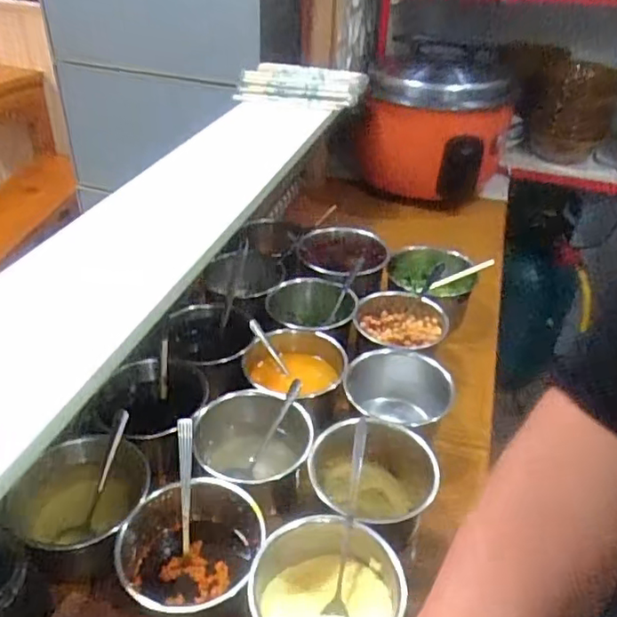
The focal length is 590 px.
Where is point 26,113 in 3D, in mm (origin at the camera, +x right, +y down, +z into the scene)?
(-973, -673, 2025)

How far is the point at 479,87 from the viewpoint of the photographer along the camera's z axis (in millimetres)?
1180

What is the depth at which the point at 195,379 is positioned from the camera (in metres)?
0.747

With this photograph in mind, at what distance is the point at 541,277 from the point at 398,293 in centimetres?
91.0

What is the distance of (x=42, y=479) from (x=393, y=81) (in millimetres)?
964

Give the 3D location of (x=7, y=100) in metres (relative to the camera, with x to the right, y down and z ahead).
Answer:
(-1.003, -0.692, 1.956)

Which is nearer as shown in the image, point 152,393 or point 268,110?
point 152,393

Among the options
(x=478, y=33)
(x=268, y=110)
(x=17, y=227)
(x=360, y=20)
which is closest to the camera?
(x=268, y=110)

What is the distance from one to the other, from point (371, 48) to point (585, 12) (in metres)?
0.502

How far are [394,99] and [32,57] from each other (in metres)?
1.501

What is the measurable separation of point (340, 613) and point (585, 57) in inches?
52.75

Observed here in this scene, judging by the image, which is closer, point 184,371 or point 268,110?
point 184,371

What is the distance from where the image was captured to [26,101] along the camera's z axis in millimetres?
2066

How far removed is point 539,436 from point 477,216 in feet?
3.071

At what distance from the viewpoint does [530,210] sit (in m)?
1.527

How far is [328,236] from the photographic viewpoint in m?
0.980

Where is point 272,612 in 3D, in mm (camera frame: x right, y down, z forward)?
(-33, 276, 531)

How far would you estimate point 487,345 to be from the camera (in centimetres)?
89.4

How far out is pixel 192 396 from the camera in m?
0.745

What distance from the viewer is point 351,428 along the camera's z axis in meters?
0.653

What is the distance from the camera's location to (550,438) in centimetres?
35.0

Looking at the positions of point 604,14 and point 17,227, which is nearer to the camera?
point 604,14

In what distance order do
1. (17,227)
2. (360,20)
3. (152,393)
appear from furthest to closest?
(17,227) > (360,20) > (152,393)
